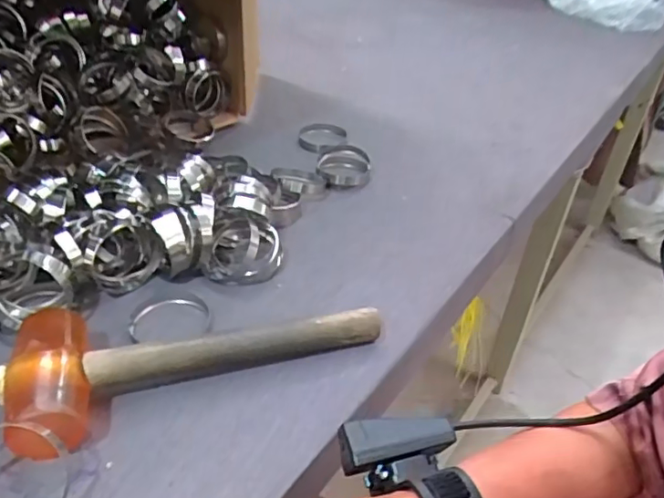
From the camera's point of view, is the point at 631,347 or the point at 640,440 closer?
the point at 640,440

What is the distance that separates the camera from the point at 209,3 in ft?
2.546

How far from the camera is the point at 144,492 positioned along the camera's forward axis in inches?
15.26

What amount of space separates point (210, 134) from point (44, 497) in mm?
509

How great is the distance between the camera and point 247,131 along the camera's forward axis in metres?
0.853

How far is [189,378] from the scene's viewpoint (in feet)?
1.535

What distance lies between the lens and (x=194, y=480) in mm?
397

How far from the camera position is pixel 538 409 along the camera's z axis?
136.5 cm

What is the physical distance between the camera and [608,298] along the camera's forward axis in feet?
5.395

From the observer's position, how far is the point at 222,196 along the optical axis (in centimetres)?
57.3

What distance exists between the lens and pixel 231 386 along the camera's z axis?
1.540 feet

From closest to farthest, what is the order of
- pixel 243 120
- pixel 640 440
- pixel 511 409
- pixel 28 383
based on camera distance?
1. pixel 640 440
2. pixel 28 383
3. pixel 243 120
4. pixel 511 409

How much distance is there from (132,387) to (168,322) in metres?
0.073

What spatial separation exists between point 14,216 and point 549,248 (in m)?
1.002

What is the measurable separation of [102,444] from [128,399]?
43mm

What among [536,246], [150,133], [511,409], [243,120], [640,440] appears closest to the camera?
[640,440]

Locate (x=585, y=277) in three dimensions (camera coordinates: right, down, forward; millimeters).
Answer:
(781, 89, 1720)

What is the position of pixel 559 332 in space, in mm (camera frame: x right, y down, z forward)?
(618, 227, 1515)

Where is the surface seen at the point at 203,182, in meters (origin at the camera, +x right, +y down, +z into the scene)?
(-0.145, -0.075, 0.631)

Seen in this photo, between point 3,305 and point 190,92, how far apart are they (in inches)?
16.22

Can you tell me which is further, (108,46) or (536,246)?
(536,246)

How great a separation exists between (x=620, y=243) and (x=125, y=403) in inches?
73.71
